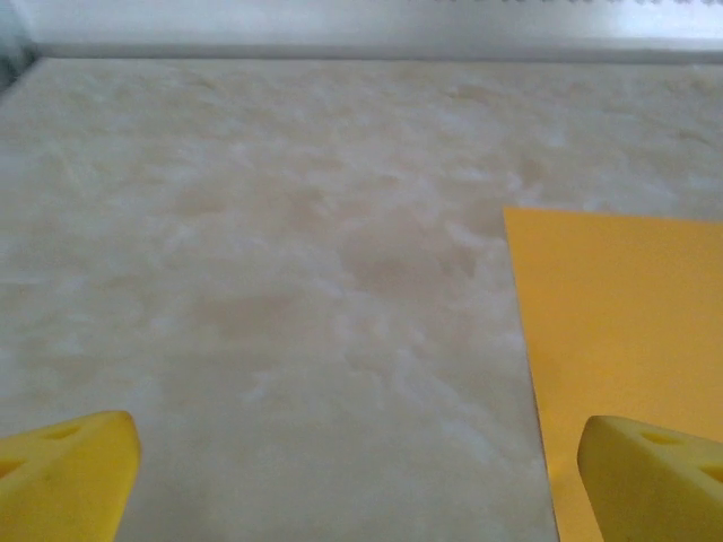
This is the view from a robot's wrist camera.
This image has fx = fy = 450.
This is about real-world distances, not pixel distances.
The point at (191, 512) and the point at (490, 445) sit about 0.11 meters from each other.
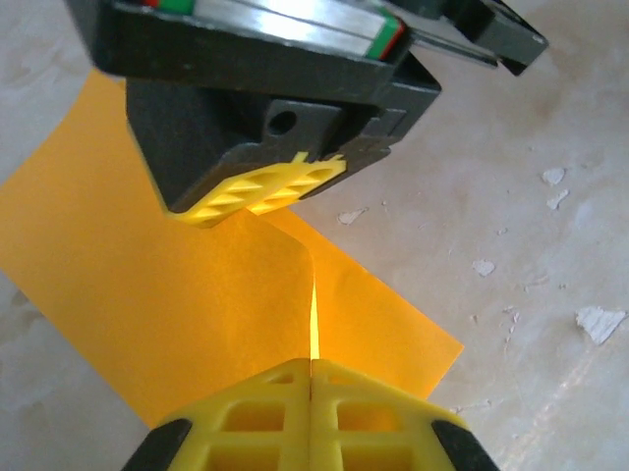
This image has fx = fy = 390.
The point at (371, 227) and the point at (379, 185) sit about 0.02 meters from each other.
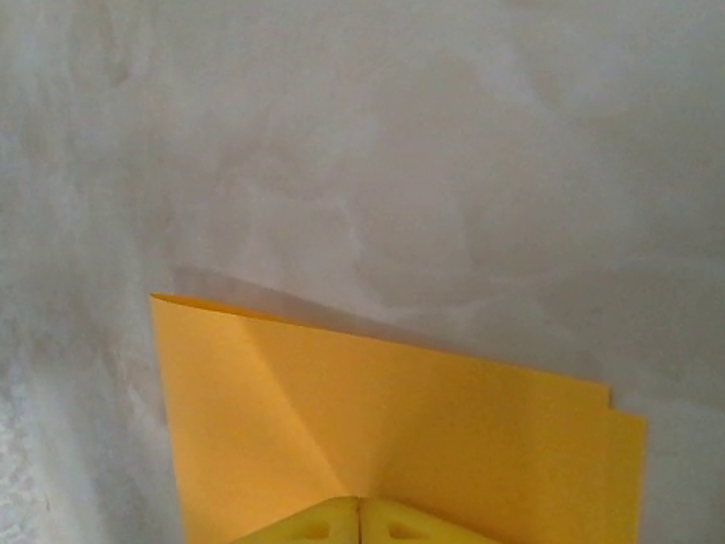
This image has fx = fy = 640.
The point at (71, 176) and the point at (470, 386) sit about 0.14 meters from each other.
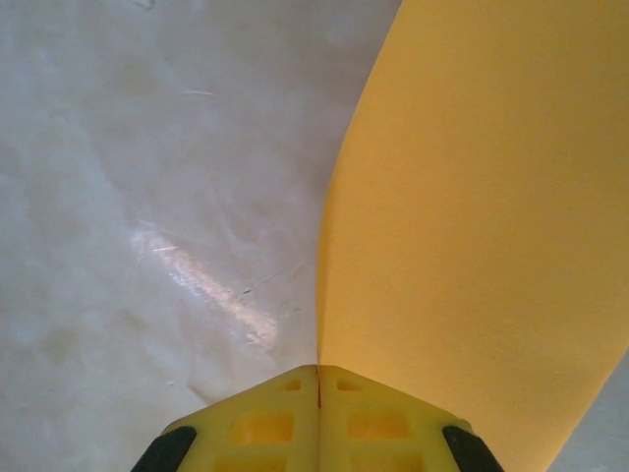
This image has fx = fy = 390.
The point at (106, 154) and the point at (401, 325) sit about 0.11 meters from each other.
